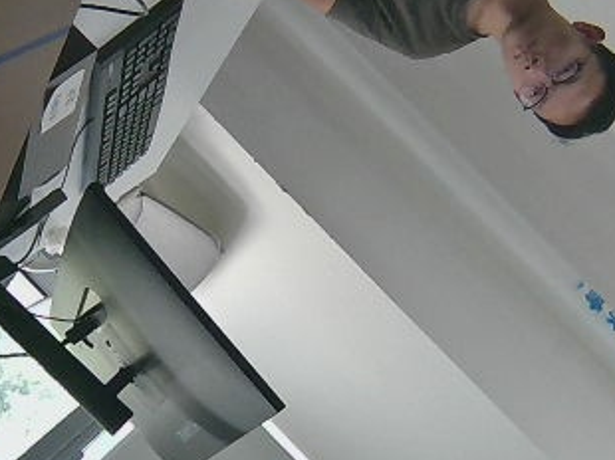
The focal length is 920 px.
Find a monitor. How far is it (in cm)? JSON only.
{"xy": [133, 324], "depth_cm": 110.0}
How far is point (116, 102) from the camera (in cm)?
122.7
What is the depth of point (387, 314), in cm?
237.6
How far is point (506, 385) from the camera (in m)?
2.36
